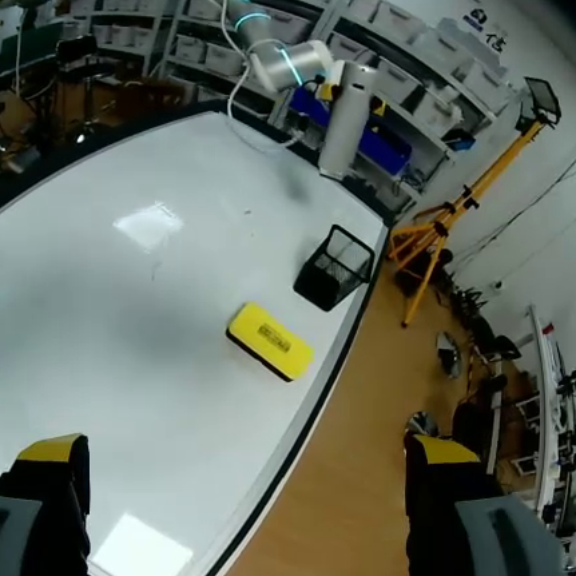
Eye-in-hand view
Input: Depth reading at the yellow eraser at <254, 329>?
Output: 34.9 cm
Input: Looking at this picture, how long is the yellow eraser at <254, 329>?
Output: 11.3 cm
